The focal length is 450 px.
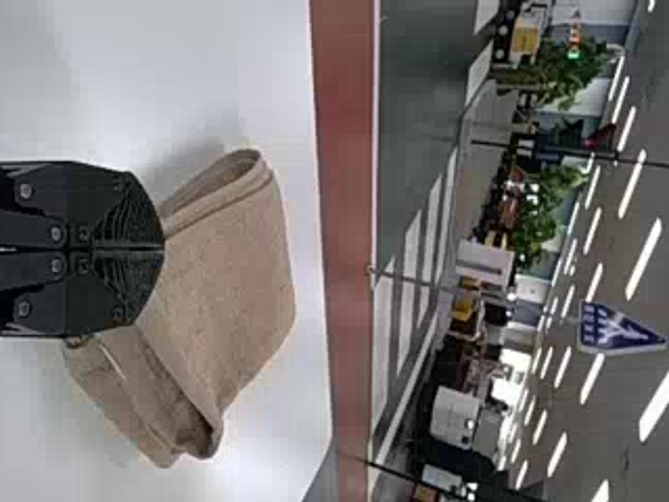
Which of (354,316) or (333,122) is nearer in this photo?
(333,122)

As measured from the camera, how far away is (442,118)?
5241 millimetres

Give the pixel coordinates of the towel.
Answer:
(231, 291)

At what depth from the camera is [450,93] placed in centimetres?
544.1

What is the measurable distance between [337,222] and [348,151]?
1.463 ft

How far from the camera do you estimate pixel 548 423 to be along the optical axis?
30.334ft

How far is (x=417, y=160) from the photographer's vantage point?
453.2 centimetres

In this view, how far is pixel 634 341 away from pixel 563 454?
6.027 metres

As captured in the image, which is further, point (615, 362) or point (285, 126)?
point (615, 362)

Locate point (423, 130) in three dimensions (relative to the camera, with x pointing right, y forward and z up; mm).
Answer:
(874, 4516, 1192)

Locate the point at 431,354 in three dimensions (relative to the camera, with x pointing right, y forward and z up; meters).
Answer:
(1.801, 8.531, -1.927)

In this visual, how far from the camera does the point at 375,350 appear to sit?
454.6cm

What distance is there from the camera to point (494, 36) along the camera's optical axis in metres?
7.952

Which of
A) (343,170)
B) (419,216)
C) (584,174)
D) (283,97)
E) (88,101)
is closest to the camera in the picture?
(88,101)

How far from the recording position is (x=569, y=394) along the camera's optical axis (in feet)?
27.432

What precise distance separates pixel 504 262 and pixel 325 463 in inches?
202.05

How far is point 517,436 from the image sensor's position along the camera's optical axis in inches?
411.02

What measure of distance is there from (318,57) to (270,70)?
194.9 cm
